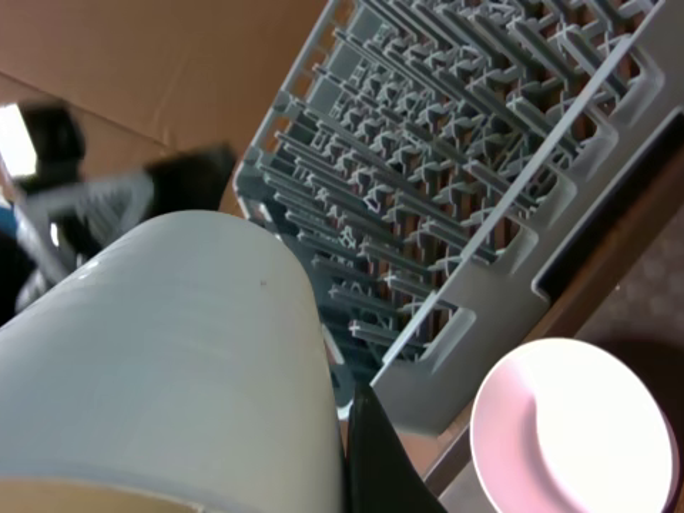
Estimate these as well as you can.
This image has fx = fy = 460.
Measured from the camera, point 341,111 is sixty-eight centimetres away.
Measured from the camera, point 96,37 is seventy-three centimetres away.
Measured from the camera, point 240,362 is seven centimetres away.
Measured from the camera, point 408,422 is thirty-eight centimetres away.
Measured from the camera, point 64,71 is seventy-four centimetres away.
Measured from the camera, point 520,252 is thirty-two centimetres away.
